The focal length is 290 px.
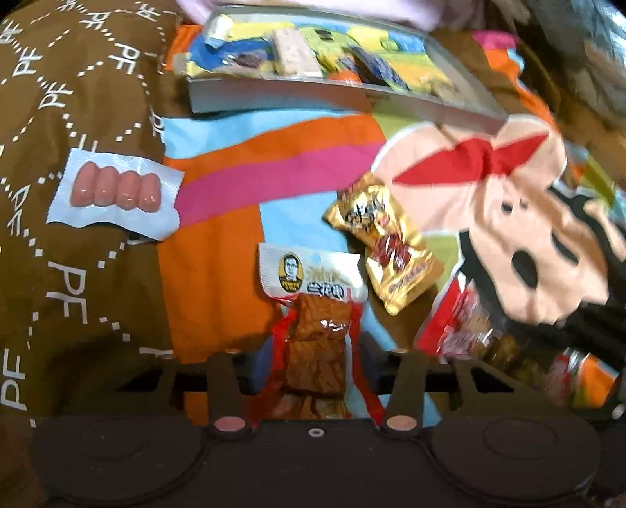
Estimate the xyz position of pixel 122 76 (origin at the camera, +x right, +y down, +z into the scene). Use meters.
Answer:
(-0.153, -0.152, 0.154)

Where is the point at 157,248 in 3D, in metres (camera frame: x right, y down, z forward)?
(-0.102, -0.013, 0.169)

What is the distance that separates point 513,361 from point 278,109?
27.3 centimetres

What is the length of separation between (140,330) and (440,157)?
0.282 meters

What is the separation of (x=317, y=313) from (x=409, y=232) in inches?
4.06

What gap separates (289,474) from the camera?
0.046 meters

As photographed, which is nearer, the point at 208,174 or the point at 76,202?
the point at 76,202

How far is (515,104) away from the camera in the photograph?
0.290m

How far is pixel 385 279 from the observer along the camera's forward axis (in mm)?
197

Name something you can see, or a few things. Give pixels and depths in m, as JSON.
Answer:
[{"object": "sausage packet", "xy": [116, 194], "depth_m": 0.143}, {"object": "tray", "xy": [313, 98], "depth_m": 0.223}, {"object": "dried tofu packet", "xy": [313, 313], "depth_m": 0.159}, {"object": "gold meat packet", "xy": [382, 242], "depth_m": 0.204}]

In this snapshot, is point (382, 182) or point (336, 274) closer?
point (336, 274)

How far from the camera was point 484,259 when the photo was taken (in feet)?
0.780

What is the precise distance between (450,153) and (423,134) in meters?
0.034

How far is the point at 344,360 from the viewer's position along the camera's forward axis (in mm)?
147

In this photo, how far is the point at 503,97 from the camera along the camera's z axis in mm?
296

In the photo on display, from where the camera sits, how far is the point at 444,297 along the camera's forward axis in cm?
17.6

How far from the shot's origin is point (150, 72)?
0.180 m

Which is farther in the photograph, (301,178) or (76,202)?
(301,178)
